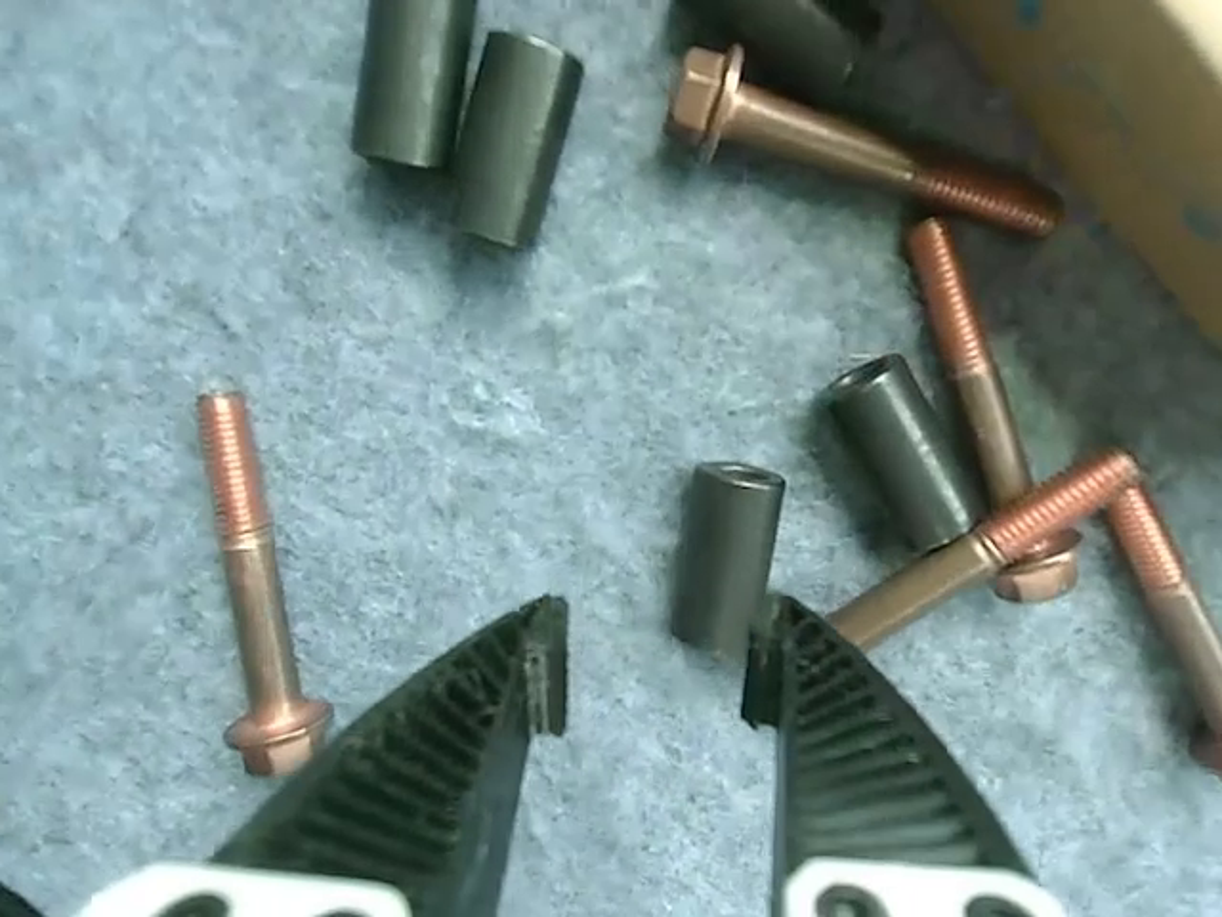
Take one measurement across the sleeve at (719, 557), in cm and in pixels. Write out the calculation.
Actual size ≈ 1.8 cm
Edge pixels: (677, 550), (771, 566)
Apparent size = √((771 - 677)² + (566 - 550)²) = 95 px
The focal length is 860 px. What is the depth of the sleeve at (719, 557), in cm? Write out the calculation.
Distance = focal length · actual size / apparent size = 860 · 1.8 / 95 = 16.3 cm
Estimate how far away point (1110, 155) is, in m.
0.14
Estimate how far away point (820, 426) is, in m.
0.17
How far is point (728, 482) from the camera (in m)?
0.16
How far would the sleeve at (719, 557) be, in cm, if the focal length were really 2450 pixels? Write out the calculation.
Distance = focal length · actual size / apparent size = 2450 · 1.8 / 95 = 46.4 cm
